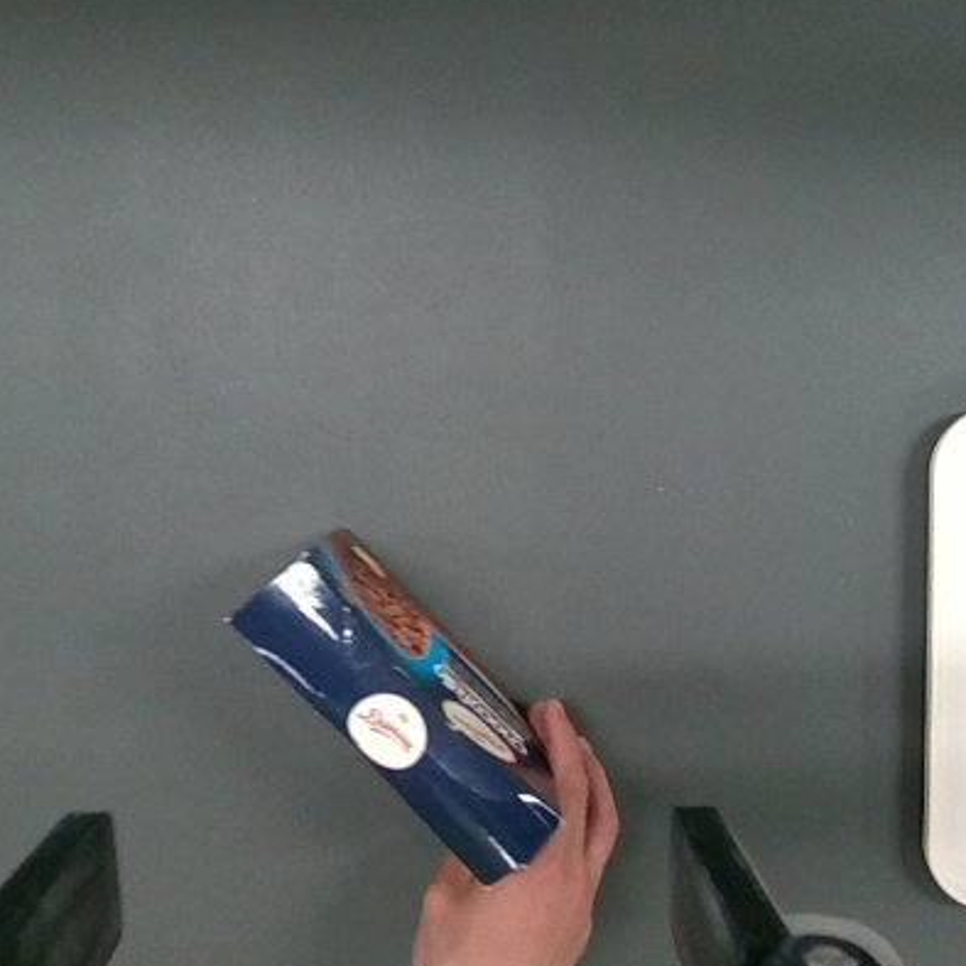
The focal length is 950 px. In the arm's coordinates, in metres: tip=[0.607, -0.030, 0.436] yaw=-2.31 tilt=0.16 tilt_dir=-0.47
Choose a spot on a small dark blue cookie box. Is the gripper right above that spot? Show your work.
Small dark blue cookie box: at (337, 626)
Spot straight below the gripper: (459, 593)
Error right in the image: about -0.051 m
Error up in the image: about -0.003 m
Image right, in the arm's axes = (cos(yaw), sin(yaw)) = (cos(-2.31), sin(-2.31)) = (-0.674, -0.739)
Image up, in the arm's axes = (-sin(yaw), cos(yaw)) = (0.739, -0.674)
Move = error right * image right + error up * image up = -0.051 * (-0.674, -0.739) + (-0.003) * (0.739, -0.674) = (0.032, 0.040) m
Goal = tip + move = (0.607, -0.030) + (0.032, 0.040) = (0.639, 0.010) m
Distance to move = sqrt(0.032^2 + 0.040^2) = 0.051 m
Lined up (within 0.02 m)? 0.051 >= 0.02, so no
